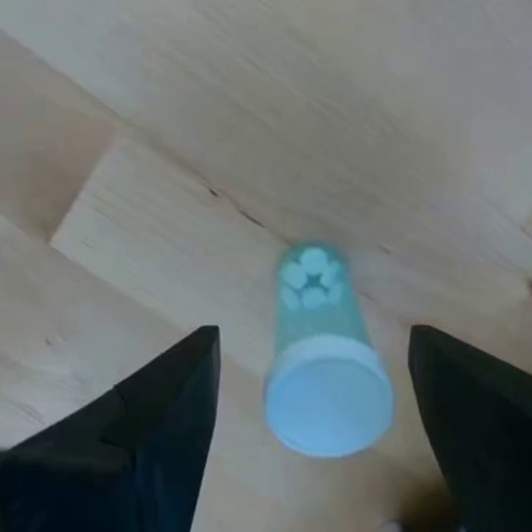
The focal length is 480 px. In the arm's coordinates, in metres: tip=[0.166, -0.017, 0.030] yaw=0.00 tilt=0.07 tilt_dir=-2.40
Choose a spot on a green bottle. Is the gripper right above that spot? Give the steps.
Green bottle: at (316, 355)
Going straight down, the gripper lands at: (326, 344)
Offset right in the image ≈ -0.003 m
Offset up in the image ≈ 0.005 m, after correcting for the viewing angle (in raw pixels, the point is below the landing spot)
Image right, in the arm's axes = (cos(yaw), sin(yaw)) = (cos(0.00), sin(0.00)) = (1.000, 0.000)
Image up, in the arm's axes = (-sin(yaw), cos(yaw)) = (0.000, 1.000)
Move = offset right * image right + offset up * image up = -0.003 * (1.000, 0.000) + 0.005 * (0.000, 1.000) = (-0.003, 0.005) m
Target = tip + move = (0.166, -0.017) + (-0.003, 0.005) = (0.163, -0.012) m
Length of the move = sqrt((-0.003)^2 + 0.005^2) = 0.006 m
Lined up (within 0.02 m)? 0.006 < 0.02, so yes
